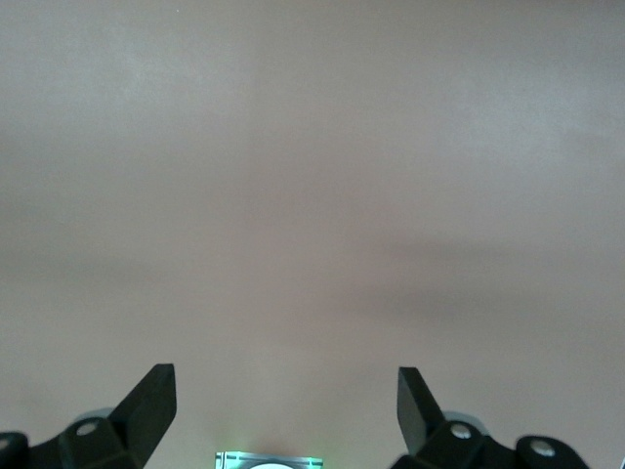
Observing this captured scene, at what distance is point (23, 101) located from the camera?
1.708 feet

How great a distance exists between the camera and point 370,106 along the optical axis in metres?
0.54

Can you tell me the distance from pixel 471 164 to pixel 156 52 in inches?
18.79

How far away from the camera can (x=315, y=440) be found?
2.213ft

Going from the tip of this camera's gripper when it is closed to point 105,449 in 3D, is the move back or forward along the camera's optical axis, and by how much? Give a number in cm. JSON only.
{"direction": "back", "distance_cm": 6.3}

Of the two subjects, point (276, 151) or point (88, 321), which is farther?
point (88, 321)

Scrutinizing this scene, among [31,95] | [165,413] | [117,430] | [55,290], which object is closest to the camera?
[117,430]

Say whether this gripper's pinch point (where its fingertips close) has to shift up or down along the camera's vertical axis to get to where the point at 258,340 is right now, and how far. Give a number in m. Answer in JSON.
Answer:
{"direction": "down", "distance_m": 0.113}

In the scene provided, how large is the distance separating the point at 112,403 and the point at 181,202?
1.221 feet

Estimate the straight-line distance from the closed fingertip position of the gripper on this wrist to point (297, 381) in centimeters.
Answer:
51.8

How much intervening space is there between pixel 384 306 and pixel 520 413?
1.106 ft

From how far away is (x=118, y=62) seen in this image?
0.51m

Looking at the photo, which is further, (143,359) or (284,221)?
(143,359)

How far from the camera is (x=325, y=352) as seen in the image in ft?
2.08

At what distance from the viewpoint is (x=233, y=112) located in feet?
1.76

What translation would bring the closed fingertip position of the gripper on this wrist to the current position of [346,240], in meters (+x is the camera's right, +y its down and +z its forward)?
(0.059, -0.052, 0.427)

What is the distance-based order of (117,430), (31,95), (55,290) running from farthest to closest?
(55,290) > (31,95) > (117,430)

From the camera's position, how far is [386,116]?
0.55m

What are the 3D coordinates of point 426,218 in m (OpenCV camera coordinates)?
(0.172, -0.027, 0.586)

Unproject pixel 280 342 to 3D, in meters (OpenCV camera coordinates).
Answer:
(-0.057, 0.176, 0.627)

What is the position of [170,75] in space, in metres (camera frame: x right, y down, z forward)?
(-0.201, -0.222, 0.521)

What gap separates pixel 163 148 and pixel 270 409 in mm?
467

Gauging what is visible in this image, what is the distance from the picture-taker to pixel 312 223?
0.58m

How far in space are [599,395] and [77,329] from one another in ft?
2.98

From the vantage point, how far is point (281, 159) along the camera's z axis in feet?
1.83

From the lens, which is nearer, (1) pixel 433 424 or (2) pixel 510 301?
(1) pixel 433 424

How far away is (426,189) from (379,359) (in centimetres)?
29.4
